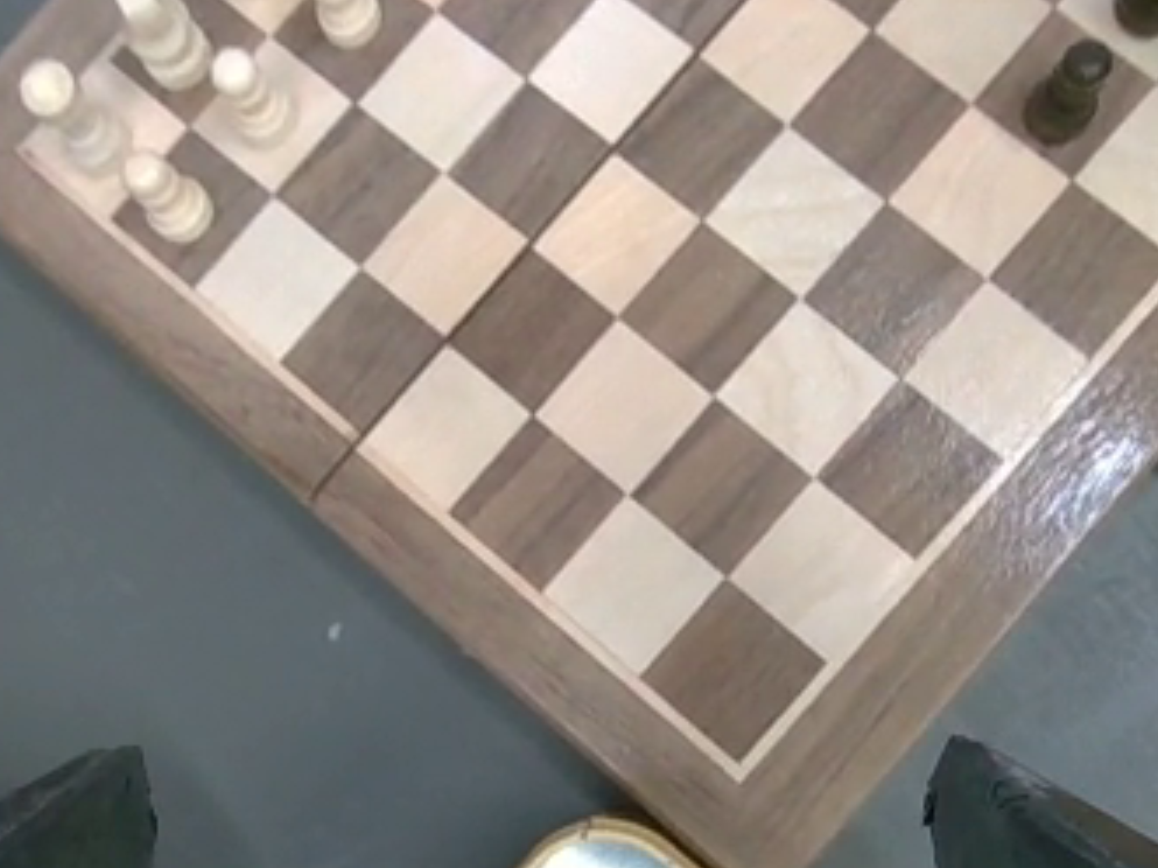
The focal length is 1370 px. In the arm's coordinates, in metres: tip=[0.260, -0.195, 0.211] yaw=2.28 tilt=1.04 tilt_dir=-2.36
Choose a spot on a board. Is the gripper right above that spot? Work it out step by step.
Board: pixel (659, 299)
Going straight down, the gripper lands at: (622, 811)
Error right in the picture ~ 0.009 m
Error up in the picture ~ 0.120 m
Picture right, in the arm's axes = (cos(yaw), sin(yaw)) = (cos(2.28), sin(2.28)) = (-0.651, 0.759)
Picture up, in the arm's axes = (-sin(yaw), cos(yaw)) = (-0.759, -0.651)
Move = error right * picture right + error up * picture up = 0.009 * (-0.651, 0.759) + 0.120 * (-0.759, -0.651) = (-0.097, -0.071) m
Target = tip + move = (0.260, -0.195) + (-0.097, -0.071) = (0.163, -0.266) m
Length of the move = sqrt((-0.097)**2 + (-0.071)**2) = 0.120 m
Lined up (within 0.02 m)? 0.120 >= 0.02, so no
